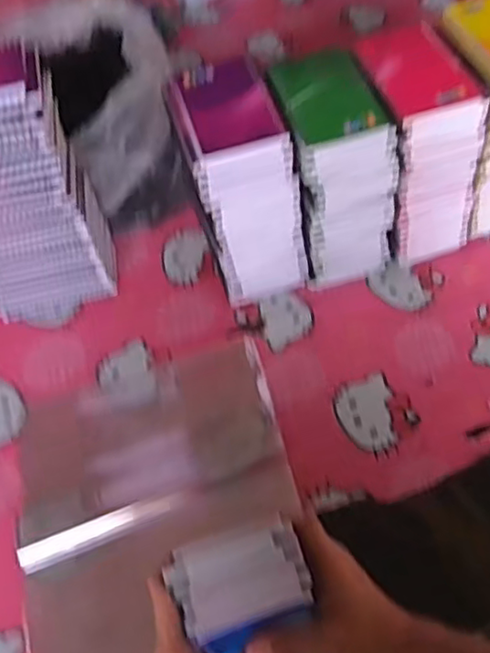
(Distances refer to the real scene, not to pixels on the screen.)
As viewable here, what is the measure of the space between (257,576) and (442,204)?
430 mm

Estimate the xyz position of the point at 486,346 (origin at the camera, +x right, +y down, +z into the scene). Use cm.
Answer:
(26.8, 2.2, 67.2)

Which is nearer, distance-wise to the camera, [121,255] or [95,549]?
[95,549]

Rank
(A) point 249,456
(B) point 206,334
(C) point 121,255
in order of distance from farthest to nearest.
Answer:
(C) point 121,255 > (B) point 206,334 > (A) point 249,456

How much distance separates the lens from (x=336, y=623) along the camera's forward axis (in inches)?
18.65

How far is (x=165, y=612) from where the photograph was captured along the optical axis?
0.50m

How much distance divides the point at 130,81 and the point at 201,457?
0.44 m

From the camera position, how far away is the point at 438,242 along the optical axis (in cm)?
72.9

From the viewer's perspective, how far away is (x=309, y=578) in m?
0.47

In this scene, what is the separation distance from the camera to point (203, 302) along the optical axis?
76.1cm

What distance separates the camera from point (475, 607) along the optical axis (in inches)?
22.73

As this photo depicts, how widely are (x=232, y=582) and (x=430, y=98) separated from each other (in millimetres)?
437

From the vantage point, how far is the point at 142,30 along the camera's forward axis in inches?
32.94

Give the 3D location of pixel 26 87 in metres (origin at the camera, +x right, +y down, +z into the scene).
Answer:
(-0.186, -0.207, 0.552)

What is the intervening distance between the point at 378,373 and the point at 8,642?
0.41 metres

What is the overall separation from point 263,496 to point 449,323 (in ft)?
0.91

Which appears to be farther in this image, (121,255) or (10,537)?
(121,255)

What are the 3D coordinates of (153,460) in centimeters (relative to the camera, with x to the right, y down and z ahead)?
(-8.9, 13.3, 67.4)

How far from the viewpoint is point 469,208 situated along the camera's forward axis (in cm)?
69.0

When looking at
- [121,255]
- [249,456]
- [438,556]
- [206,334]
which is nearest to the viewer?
[438,556]

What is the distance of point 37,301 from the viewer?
762 millimetres

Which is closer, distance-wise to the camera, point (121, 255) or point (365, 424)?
point (365, 424)

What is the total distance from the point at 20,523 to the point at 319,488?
0.936 feet
